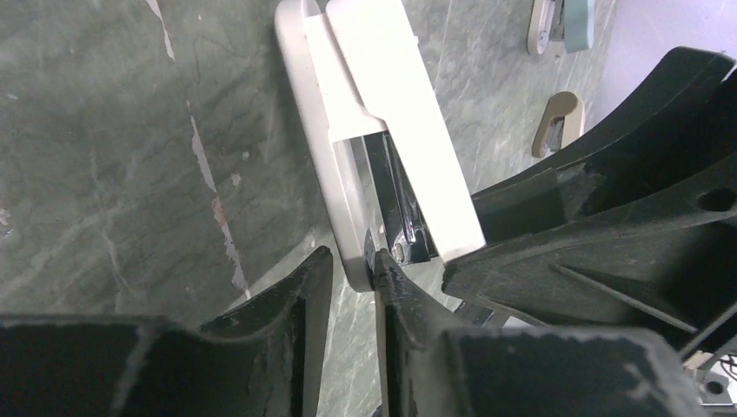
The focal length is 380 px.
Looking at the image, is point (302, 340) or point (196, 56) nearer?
point (302, 340)

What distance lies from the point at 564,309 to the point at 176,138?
139 millimetres

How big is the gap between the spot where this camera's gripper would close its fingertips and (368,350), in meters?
0.11

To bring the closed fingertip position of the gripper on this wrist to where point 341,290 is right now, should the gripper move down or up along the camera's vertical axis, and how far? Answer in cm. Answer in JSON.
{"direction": "down", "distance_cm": 2.3}

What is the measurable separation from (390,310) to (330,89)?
0.214 ft

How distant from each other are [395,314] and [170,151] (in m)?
0.08

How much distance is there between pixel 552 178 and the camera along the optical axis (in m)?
0.15

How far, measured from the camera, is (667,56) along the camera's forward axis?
0.15 metres

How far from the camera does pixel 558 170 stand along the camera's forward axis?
0.484ft

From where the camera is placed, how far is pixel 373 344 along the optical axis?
9.19 inches

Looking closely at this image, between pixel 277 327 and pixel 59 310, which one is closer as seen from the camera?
pixel 277 327

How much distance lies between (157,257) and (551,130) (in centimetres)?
36.5

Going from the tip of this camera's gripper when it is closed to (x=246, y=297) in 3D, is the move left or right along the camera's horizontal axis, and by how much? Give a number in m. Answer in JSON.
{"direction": "left", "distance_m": 0.041}

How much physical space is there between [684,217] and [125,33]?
0.16 metres

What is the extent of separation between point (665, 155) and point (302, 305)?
5.89 inches

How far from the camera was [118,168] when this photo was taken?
0.10 meters

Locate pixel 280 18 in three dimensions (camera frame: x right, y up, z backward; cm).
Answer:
(-2.5, 5.4, -10.5)

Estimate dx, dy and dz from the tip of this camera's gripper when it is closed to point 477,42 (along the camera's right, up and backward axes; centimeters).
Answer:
(7.4, 12.1, -8.1)

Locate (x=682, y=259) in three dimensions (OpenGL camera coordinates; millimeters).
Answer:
(100, -15, -118)

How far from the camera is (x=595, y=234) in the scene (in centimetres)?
11.4

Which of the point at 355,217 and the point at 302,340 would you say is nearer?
the point at 302,340

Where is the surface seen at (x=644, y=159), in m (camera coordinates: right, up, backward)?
(0.108, 0.020, -0.145)

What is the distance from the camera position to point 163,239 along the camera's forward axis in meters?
0.11

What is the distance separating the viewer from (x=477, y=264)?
4.88 inches

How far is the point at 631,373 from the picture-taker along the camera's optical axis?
32mm

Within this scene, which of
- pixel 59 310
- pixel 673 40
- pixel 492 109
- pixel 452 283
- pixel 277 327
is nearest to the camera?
pixel 277 327

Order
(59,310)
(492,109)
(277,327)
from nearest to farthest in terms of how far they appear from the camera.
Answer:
1. (277,327)
2. (59,310)
3. (492,109)
